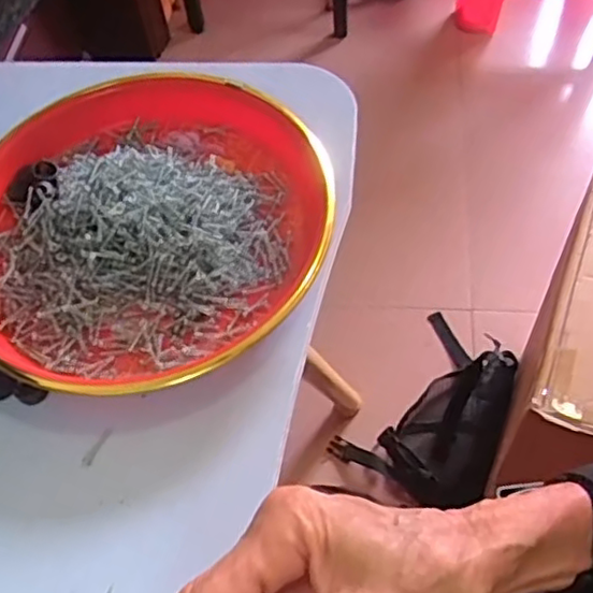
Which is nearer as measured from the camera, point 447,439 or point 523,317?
point 447,439

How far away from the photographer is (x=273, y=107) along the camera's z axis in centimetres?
42.2

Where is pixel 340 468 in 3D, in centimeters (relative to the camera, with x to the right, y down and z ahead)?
(6.7, 26.5, 104.1)

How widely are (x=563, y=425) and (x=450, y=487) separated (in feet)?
1.508

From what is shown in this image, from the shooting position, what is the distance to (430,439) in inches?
41.33

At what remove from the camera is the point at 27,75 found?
0.503m

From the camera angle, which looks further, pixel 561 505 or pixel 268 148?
pixel 268 148

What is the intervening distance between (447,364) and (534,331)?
5.83 inches

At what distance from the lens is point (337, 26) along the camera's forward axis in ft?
5.644

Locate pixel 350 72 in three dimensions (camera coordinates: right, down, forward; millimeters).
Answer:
(134, -547, 1691)

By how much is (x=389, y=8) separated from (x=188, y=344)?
1674 mm

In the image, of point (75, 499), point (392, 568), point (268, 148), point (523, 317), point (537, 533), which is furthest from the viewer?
point (523, 317)

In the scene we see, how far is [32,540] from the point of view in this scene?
327 millimetres

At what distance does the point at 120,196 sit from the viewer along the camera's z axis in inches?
15.23

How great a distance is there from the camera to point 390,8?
1.813 meters

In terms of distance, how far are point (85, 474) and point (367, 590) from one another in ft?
0.560

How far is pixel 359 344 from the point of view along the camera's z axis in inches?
45.17

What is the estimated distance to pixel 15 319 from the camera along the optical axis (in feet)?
1.253

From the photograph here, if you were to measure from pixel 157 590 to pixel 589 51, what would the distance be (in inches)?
77.07

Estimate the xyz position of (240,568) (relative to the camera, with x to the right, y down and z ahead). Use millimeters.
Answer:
(-20, 97, 241)

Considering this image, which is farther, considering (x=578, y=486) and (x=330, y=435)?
(x=330, y=435)

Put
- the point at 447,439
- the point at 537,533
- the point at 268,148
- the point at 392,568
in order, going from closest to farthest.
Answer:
the point at 392,568, the point at 537,533, the point at 268,148, the point at 447,439

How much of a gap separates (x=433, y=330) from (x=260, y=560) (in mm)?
962
